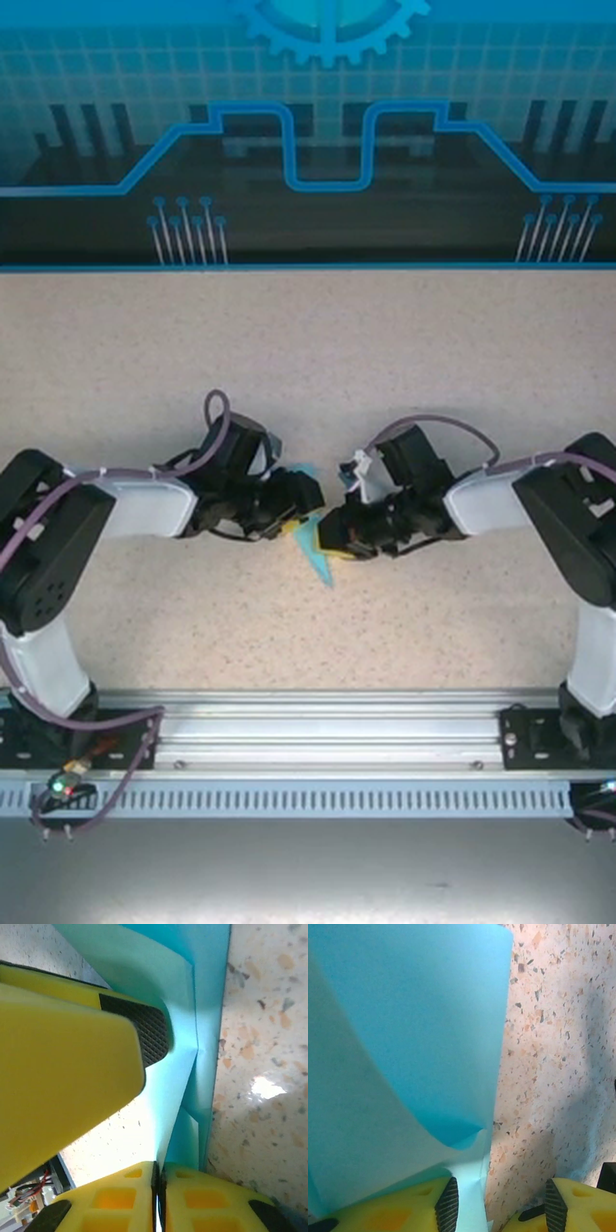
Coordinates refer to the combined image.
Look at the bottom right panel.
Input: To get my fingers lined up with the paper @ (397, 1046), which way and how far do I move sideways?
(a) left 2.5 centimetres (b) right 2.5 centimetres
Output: (a) left 2.5 centimetres
